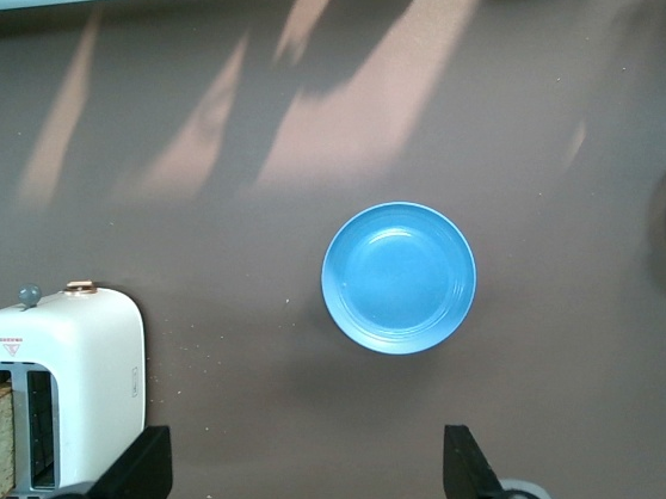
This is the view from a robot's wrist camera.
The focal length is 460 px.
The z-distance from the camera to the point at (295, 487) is 64 centimeters.
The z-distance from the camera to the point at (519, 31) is 60 centimeters.
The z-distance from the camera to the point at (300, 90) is 61 centimeters.
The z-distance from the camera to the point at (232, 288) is 63 centimeters.
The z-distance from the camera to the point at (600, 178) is 61 centimeters.
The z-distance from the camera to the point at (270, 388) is 64 centimeters.
